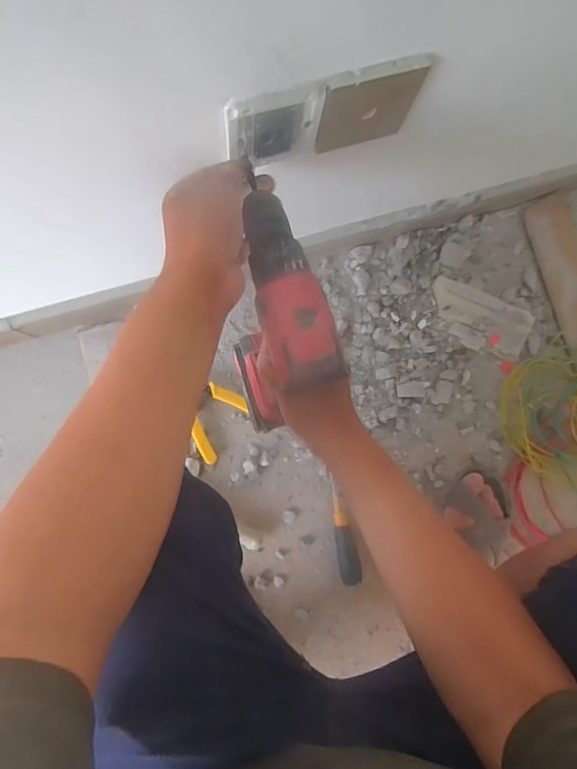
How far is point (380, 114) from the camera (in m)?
0.391
